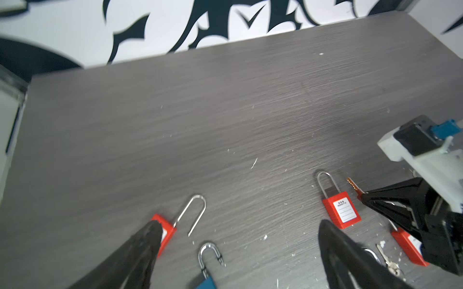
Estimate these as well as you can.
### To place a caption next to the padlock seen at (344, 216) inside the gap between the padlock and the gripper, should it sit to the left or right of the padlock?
left

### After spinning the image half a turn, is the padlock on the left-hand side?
yes

